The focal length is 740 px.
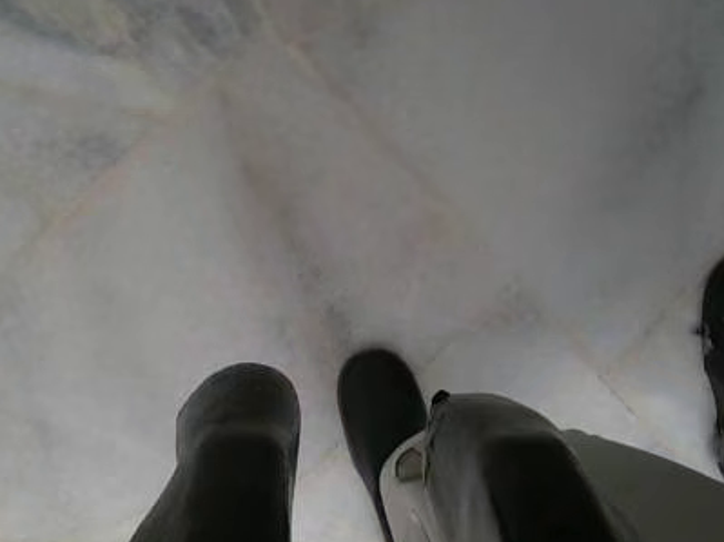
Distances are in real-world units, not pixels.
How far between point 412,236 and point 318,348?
0.408ft

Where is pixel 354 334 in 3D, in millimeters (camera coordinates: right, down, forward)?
(-7, 54, 632)

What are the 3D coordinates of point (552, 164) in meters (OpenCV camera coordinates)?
(0.157, -0.088, 0.637)

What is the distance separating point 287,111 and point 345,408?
25.5 cm

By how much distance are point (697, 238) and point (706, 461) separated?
18.9cm

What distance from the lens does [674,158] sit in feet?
2.102

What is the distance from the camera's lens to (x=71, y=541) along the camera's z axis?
624mm

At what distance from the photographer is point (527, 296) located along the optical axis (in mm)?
636

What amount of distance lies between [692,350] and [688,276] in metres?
0.063

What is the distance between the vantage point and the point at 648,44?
64.1 cm

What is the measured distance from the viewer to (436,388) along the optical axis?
2.078 feet

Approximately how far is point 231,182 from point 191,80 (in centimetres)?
9.1

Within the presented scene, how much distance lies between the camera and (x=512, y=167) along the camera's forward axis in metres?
0.636

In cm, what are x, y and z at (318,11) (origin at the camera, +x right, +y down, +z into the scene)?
(-3.7, -21.5, 63.0)

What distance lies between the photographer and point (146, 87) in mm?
625

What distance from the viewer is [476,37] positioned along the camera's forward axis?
0.635 metres

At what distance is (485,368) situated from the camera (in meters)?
0.635

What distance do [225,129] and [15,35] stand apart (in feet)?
0.650
